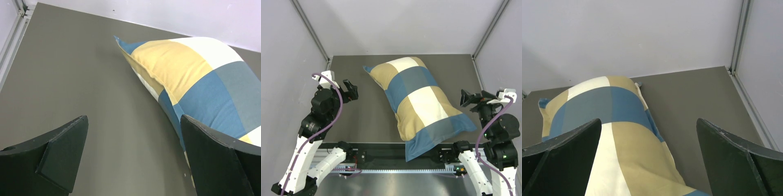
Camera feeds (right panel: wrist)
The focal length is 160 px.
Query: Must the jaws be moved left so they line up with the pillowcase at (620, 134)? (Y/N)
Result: Y
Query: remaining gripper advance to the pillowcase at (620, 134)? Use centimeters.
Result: That'd be 9.5 centimeters.
